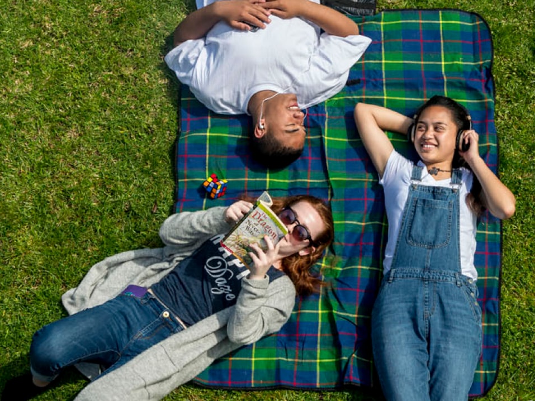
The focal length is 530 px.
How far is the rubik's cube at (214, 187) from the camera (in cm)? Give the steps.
Endpoints: (214, 173), (214, 199)
Actual size ~ 22.3 cm
Apparent size = 199 - 173 = 26 px
Depth = focal length * actual size / apparent size = 530 * 22.3 / 26 = 454.6 cm
